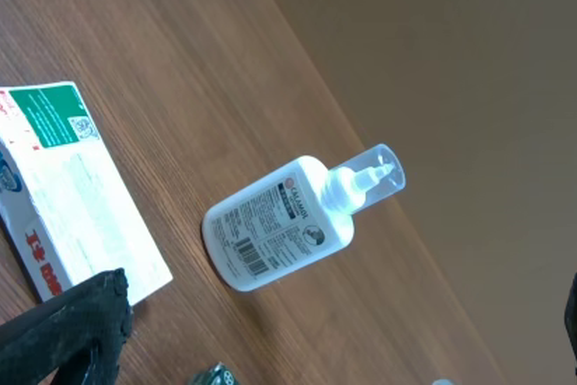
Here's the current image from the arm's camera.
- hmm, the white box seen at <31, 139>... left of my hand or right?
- Left, that's it.
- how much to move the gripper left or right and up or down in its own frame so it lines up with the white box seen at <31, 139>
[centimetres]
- You'd move 14.8 centimetres left and 2.2 centimetres down.
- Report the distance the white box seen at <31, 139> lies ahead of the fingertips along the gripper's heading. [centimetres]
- Still 11.6 centimetres.
